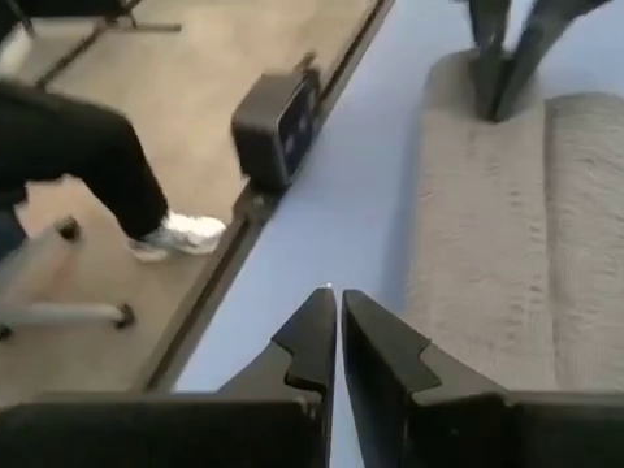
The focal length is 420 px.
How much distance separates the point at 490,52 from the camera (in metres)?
0.252

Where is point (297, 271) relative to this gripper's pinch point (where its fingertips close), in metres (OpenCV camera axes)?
(-0.014, 0.002, 0.126)

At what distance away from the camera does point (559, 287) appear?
0.690 ft

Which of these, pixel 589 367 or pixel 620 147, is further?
pixel 620 147

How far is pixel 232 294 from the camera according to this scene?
0.227 m

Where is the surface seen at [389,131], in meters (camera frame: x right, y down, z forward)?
(0.055, -0.073, 0.306)

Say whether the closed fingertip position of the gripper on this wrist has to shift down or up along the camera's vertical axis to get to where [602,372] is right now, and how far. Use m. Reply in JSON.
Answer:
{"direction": "down", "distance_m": 0.040}

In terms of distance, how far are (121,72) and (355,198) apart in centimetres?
180.8

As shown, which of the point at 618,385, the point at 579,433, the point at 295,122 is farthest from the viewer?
the point at 295,122

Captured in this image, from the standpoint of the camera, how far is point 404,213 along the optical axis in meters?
0.260

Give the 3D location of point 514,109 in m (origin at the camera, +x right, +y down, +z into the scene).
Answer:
(0.130, -0.080, 0.276)

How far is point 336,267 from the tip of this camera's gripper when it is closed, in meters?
0.128

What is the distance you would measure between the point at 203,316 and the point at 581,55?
327 millimetres

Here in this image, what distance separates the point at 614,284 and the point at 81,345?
3.723ft

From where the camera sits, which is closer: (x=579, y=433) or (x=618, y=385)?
(x=579, y=433)

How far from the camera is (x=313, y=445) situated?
35mm

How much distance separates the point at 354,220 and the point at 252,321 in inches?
3.46

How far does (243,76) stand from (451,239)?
1620 millimetres

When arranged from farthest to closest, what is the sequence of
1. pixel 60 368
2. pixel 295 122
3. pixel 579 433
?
1. pixel 60 368
2. pixel 295 122
3. pixel 579 433

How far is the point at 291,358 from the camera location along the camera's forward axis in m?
0.067

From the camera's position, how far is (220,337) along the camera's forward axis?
212mm

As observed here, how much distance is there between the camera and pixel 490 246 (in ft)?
0.721

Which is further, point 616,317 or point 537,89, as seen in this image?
point 537,89

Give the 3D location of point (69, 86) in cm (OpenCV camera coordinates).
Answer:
(-100.5, -61.1, 168.1)

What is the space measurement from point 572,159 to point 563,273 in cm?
8.2

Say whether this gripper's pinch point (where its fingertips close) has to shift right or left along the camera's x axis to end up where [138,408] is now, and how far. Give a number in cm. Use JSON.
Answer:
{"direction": "left", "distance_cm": 1.9}

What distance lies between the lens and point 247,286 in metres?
0.230
